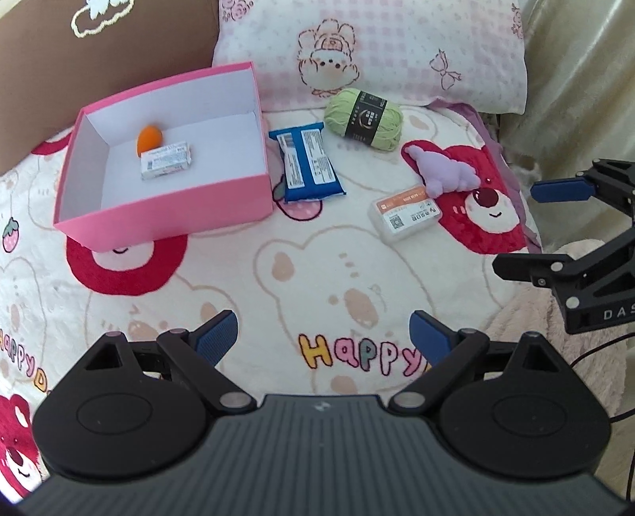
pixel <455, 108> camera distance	470 mm.
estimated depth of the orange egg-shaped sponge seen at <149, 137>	380 mm.
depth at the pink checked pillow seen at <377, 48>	398 mm.
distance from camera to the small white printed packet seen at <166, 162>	378 mm.
